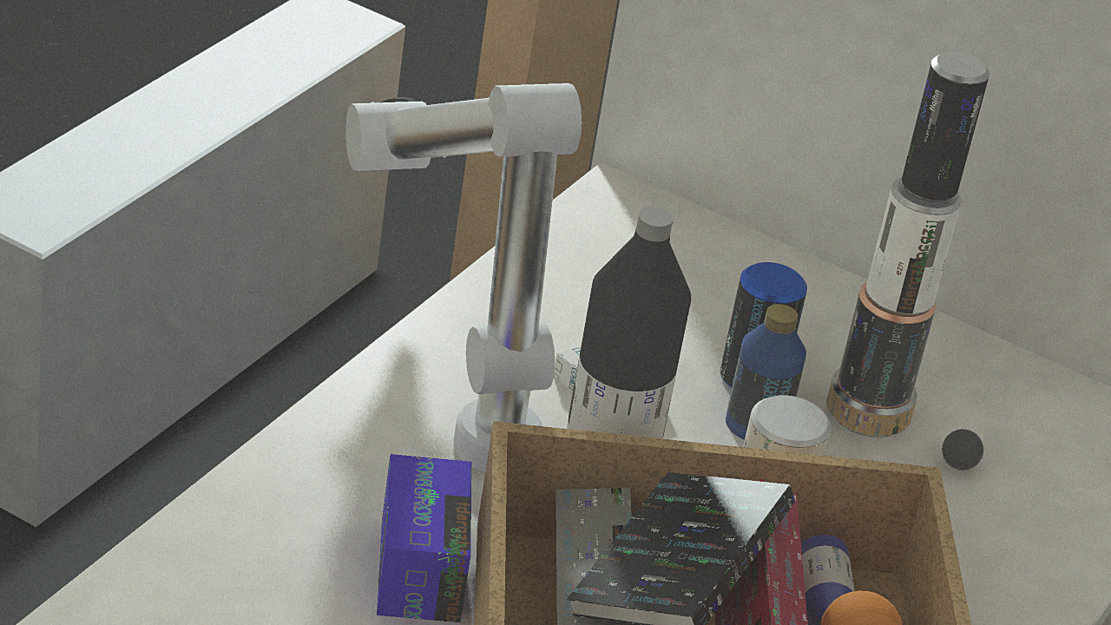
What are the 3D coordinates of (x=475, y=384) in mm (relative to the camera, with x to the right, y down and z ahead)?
(-73, 65, 2348)

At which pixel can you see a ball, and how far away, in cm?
(963, 450), 246.3 cm

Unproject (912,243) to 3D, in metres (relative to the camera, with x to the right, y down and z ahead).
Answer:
(0.330, -0.064, 2.382)

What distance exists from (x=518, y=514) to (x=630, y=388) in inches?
6.18

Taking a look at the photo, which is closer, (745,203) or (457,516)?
(457,516)

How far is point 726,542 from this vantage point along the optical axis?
6.990 ft

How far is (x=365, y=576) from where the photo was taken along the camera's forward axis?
224.9 cm

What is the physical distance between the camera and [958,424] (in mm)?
2548

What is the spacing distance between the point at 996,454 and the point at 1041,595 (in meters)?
0.203

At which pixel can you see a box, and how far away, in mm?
(425, 538), 2183 mm

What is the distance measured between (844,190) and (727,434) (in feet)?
1.166

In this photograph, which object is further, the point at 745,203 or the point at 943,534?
the point at 745,203

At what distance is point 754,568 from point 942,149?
1.450 ft

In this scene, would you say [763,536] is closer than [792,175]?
Yes

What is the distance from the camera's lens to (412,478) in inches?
88.37

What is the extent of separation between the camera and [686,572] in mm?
2110

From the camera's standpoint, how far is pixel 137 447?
345.2cm

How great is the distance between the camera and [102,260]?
318.1 cm

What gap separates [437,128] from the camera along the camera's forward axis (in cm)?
229.4
